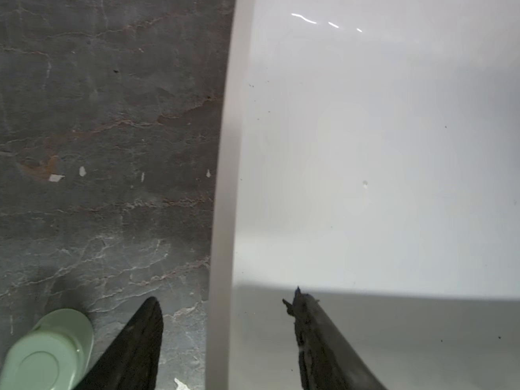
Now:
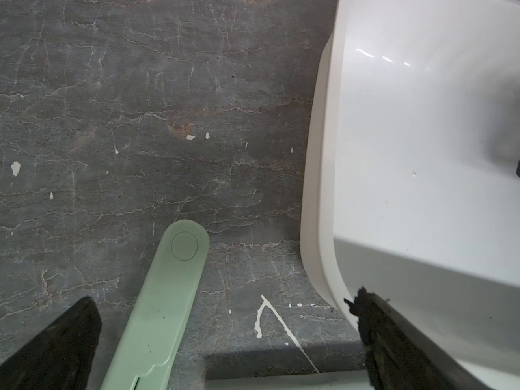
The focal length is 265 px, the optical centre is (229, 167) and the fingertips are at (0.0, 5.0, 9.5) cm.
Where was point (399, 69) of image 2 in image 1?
[350, 39]
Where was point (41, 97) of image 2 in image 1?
out of view
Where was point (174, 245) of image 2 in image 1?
[22, 373]
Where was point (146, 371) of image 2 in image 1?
out of view
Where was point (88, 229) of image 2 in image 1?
out of view
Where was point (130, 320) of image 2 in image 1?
out of view
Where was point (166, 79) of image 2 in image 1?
[7, 88]
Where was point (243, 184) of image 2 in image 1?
[141, 235]
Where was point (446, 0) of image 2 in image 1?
out of view
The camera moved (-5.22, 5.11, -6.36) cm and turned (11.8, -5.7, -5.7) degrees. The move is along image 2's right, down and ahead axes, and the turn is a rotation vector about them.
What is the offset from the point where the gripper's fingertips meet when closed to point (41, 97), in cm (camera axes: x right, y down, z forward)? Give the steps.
Match in image 1: out of view, so can't triangulate
Depth by eye ≈ 21.4 cm
Right of the camera ≈ -15.2 cm
Down from the camera ≈ -5.3 cm
Offset = (right, down, depth) - fingertips = (-15.2, -5.3, 21.4) - (0.0, 5.0, 9.5) = (-15.2, -10.3, 11.9) cm
If I closed now, would that point be between the fingertips? no
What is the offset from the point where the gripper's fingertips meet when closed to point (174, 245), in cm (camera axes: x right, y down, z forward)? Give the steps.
Match in image 1: (22, 373)
Lens distortion: small
Without the rotation = (22, 373) rotated by (-11.8, 5.7, 5.7) degrees = (3, 430)
Parallax in y = 430 - 245 = 185 px
Pixels from centre = 430 - 167 = 263 px
Depth = (focal length × move down - pixels from centre × move ahead) / parallax = (265 × 5.11 - 263 × (-6.36)) / 185 = (1354.15 - (-1672.68)) / 185 = 3026.83 / 185 = 16.4 cm
Right of the camera ≈ -3.4 cm
Down from the camera ≈ 4.5 cm
Offset = (right, down, depth) - fingertips = (-3.4, 4.5, 16.4) - (0.0, 5.0, 9.5) = (-3.4, -0.5, 6.9) cm
If I closed now, would that point be between the fingertips? no
